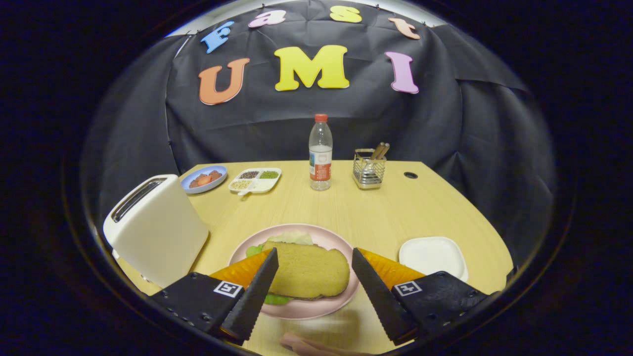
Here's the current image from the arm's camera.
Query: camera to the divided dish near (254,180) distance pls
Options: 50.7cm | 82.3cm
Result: 50.7cm
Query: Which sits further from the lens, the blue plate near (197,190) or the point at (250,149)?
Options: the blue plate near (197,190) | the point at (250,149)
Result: the point at (250,149)
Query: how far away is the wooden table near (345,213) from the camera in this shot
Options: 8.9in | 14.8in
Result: 14.8in
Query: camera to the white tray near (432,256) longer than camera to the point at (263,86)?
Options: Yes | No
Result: No
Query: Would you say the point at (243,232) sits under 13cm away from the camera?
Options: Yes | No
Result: No
